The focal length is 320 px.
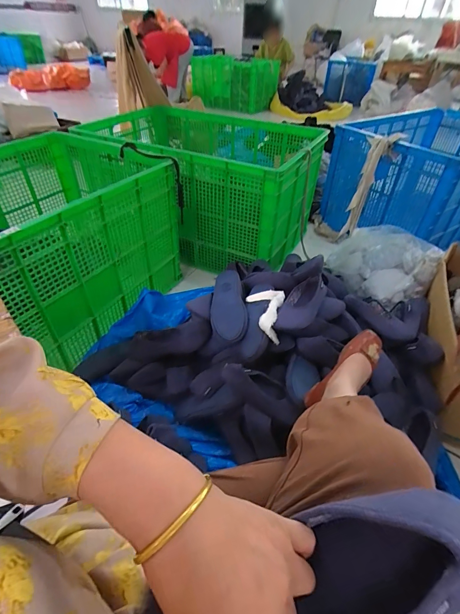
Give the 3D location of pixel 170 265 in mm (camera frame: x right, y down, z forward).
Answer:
(-257, -177, 1384)

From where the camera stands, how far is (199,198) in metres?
1.403

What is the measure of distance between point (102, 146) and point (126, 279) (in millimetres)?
590

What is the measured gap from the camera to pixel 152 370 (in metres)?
0.984

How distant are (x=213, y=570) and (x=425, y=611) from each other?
0.125 m

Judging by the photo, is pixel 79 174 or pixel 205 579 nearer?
pixel 205 579

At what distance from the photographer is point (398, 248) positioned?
1.366 m

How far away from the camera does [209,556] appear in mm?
185

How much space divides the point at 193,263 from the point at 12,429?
4.921ft

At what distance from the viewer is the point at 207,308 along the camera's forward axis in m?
0.952

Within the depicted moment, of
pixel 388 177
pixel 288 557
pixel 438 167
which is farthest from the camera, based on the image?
pixel 388 177

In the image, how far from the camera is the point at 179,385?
95.4 centimetres

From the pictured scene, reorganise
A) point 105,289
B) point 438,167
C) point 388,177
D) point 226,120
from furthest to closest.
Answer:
point 226,120 > point 388,177 > point 438,167 > point 105,289

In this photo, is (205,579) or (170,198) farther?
(170,198)

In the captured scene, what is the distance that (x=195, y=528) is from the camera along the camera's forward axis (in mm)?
188

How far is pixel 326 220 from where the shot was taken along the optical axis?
2.019m

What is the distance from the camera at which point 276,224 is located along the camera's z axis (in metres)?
1.313

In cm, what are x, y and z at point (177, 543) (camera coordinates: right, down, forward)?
(-3.0, 13.5, 18.3)

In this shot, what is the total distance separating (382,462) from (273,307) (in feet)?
1.955

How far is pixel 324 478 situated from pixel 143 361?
766 mm

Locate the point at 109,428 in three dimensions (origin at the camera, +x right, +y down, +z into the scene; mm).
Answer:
(-84, 85, 225)

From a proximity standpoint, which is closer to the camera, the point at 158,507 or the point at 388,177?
the point at 158,507

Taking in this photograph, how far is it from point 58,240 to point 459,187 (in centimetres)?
163.1
